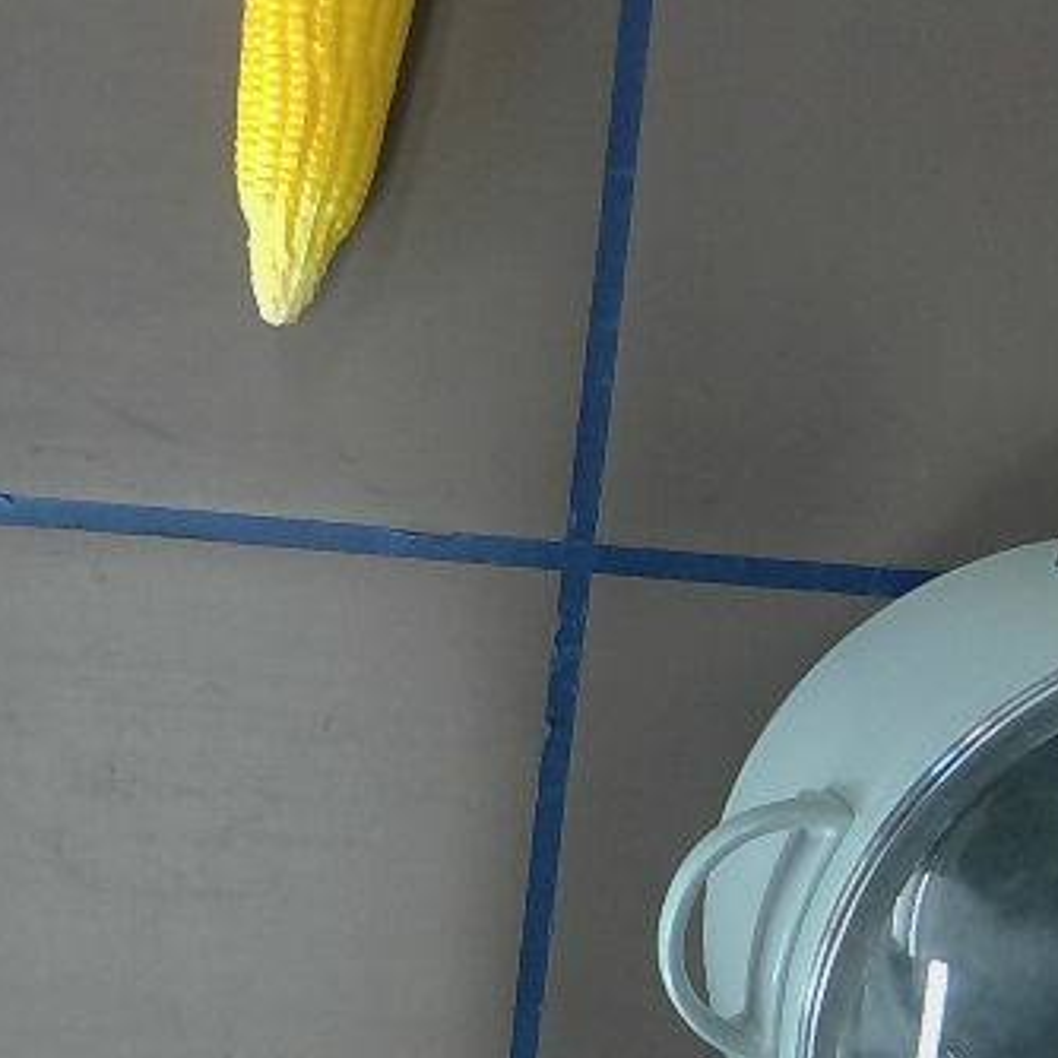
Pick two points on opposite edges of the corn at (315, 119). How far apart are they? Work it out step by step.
Actual size ≈ 4.3 cm
Endpoints: (239, 113), (384, 126)
Size in the image = √((384 − 239)² + (126 − 113)²) = 146 px
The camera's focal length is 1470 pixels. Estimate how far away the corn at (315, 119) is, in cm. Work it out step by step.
Depth = focal length × actual size / size in the image = 1470 × 4.3 / 146 = 43.3 cm
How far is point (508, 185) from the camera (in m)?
0.46
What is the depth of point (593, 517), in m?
0.48
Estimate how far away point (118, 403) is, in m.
0.48
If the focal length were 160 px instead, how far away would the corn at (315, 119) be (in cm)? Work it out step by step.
Depth = focal length × actual size / size in the image = 160 × 4.3 / 146 = 4.7 cm
